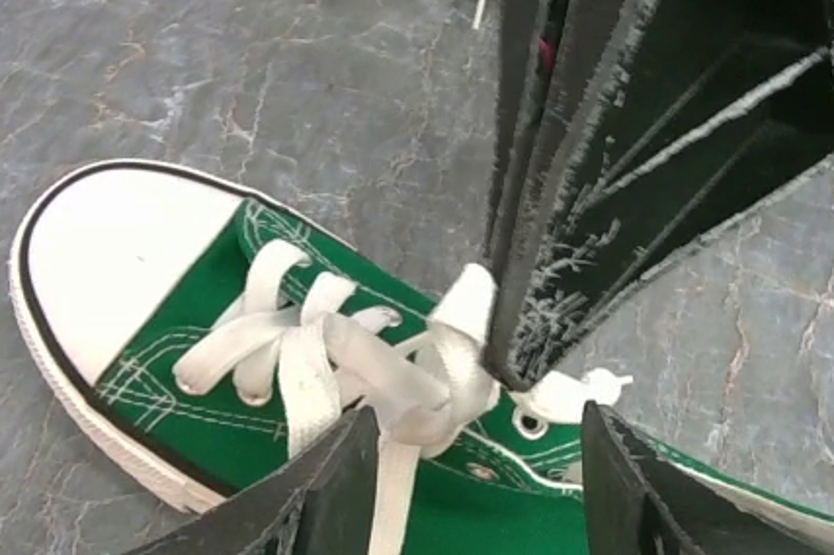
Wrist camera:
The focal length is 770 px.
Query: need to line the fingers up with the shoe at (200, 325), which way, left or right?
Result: left
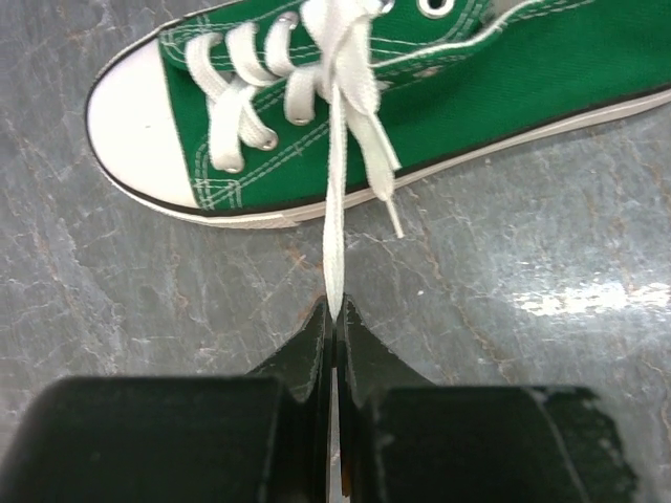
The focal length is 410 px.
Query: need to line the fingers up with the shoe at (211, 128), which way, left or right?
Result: left
